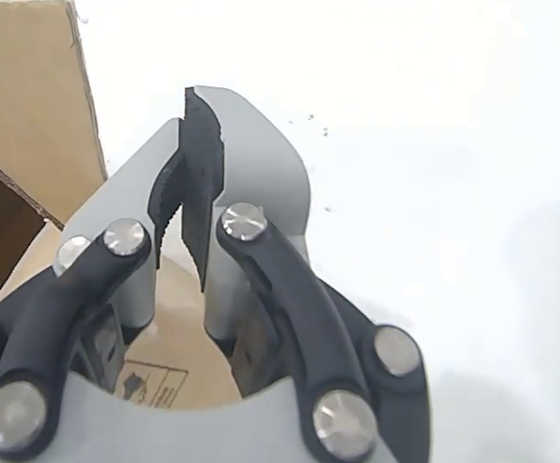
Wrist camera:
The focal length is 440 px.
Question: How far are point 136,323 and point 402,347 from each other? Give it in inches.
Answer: 2.0 in

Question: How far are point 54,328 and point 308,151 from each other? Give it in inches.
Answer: 12.0 in

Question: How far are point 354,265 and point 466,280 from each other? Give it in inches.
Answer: 2.6 in

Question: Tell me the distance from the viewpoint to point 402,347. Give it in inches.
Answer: 3.1 in

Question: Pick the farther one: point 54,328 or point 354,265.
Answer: Point 354,265

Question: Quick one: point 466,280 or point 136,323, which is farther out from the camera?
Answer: Point 466,280

